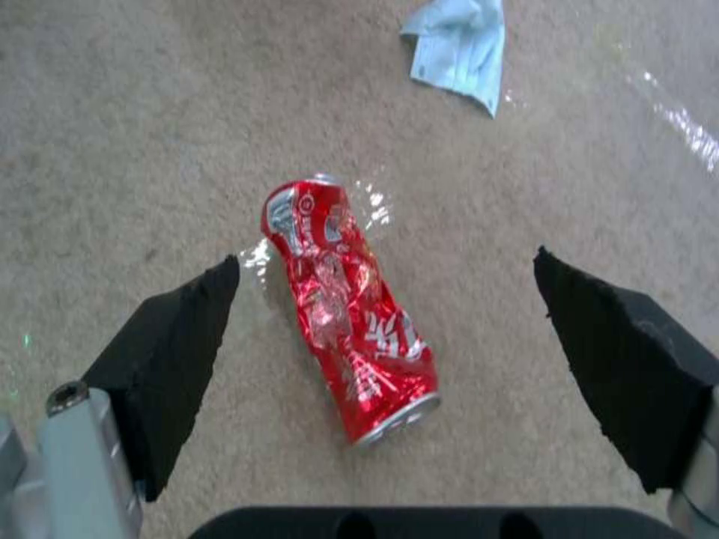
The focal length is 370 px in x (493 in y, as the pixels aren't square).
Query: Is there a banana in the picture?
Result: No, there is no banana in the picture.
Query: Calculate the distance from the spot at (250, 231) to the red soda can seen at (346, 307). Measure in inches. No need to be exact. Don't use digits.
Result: four inches
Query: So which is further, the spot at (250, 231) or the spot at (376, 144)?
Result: the spot at (376, 144)
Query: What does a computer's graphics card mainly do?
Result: It produces the images that are shown on the screen.
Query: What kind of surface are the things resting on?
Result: They are resting on a speckled, greyish-beige surface with some shiny reflections.
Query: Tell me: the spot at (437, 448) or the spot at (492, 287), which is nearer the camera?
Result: the spot at (437, 448)
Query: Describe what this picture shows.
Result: A crushed red drink can lies between two black gripper fingers, with a light blue face mask partly in view near the top.
